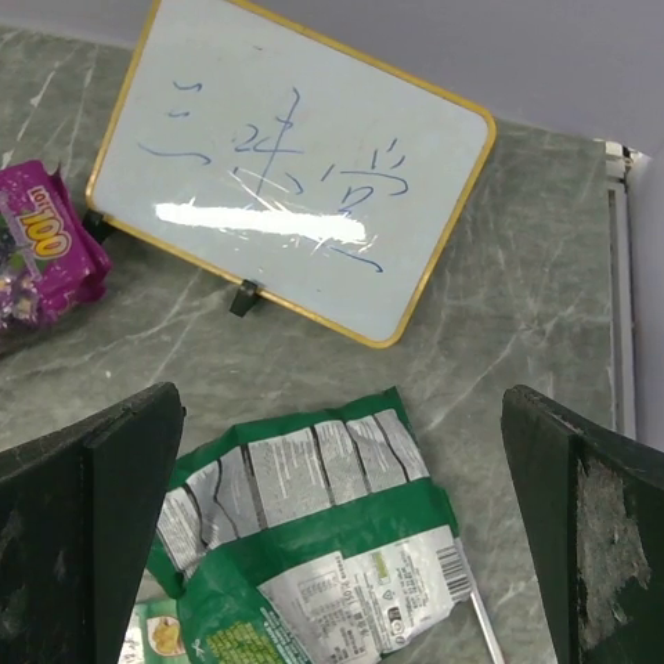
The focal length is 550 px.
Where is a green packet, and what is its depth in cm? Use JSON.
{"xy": [306, 547], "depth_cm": 37.5}
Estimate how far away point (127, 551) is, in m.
0.115
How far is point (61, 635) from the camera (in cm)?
9.0
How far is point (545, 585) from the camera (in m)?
0.116
